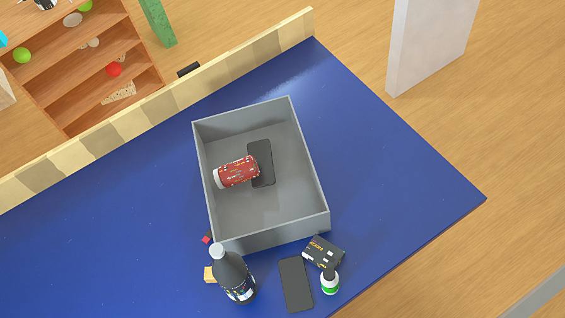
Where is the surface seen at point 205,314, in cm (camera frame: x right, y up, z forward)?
(-19.7, -39.7, 116.6)

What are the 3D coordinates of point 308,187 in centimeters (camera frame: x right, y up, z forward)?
(7.6, -8.1, 131.9)

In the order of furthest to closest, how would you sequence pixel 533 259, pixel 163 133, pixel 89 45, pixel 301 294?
pixel 89 45, pixel 533 259, pixel 163 133, pixel 301 294

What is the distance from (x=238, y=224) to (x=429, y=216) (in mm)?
526

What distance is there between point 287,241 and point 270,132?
37.2 centimetres

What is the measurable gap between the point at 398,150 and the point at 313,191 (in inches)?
11.26

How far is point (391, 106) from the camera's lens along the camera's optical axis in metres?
2.57

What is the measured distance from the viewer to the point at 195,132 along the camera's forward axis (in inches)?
52.72

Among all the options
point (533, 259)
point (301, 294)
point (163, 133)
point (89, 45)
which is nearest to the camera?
point (301, 294)

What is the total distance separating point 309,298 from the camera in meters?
1.15

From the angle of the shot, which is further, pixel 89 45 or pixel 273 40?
pixel 89 45

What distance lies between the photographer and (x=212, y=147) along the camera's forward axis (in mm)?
1430

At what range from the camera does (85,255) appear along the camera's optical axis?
4.235 ft

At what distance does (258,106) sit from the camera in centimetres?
135.7

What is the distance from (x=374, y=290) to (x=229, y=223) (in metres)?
1.04

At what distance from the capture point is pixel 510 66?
2.62 meters

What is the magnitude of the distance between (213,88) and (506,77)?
184.2 cm

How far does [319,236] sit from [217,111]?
56.5 cm

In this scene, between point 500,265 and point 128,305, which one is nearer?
point 128,305

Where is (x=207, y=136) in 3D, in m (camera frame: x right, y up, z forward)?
(-0.232, 0.069, 1.415)

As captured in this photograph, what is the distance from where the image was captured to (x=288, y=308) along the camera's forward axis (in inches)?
44.97

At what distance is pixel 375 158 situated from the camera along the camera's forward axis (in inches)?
53.05
